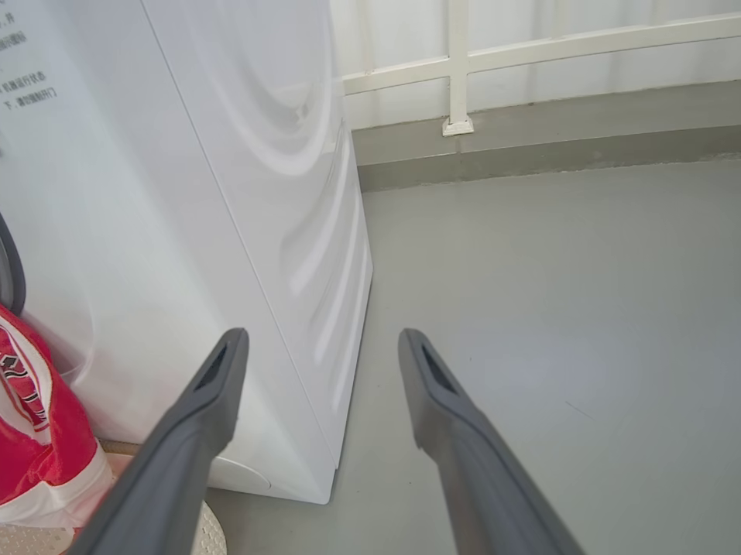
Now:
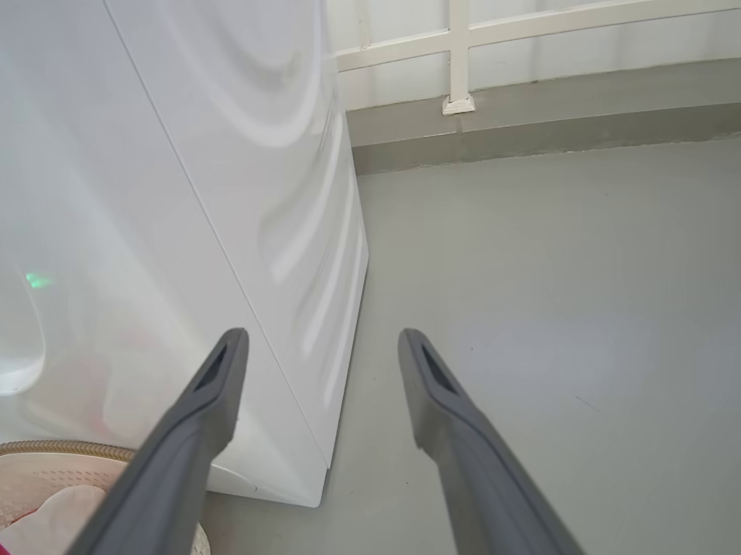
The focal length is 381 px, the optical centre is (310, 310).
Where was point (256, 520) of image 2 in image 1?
[268, 517]
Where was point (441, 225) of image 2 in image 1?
[442, 241]
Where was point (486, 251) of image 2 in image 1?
[484, 266]
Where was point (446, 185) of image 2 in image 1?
[446, 203]
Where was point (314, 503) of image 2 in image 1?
[324, 500]
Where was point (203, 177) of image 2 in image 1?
[238, 207]
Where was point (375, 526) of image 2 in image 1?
[381, 523]
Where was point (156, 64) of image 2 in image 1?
[204, 117]
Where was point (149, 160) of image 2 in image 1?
[199, 196]
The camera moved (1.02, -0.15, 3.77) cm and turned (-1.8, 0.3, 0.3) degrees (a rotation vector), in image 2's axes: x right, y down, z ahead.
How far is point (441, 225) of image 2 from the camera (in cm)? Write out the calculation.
Same point in image 1: (442, 241)
Lens distortion: small
Without the rotation = (442, 241) rotated by (1.8, -0.3, -0.3) degrees = (440, 228)
Parallax in y = 228 − 225 = 3 px, too small to triangulate
Estimated depth ≈ 78.0 cm
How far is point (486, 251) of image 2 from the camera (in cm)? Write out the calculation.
Same point in image 1: (484, 266)
Lens distortion: small
Without the rotation = (484, 266) rotated by (1.8, -0.3, -0.3) degrees = (482, 253)
Parallax in x = 482 − 486 = -4 px, too small to triangulate
Estimated depth ≈ 69.5 cm
